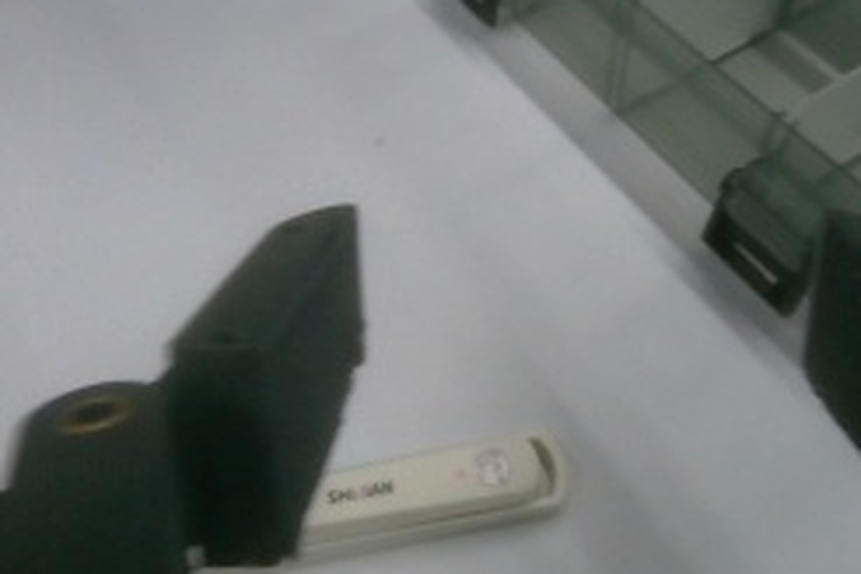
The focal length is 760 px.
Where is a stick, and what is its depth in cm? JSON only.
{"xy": [432, 481], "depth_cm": 14.1}
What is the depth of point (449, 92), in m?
0.213
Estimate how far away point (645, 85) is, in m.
0.185
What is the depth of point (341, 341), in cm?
9.1
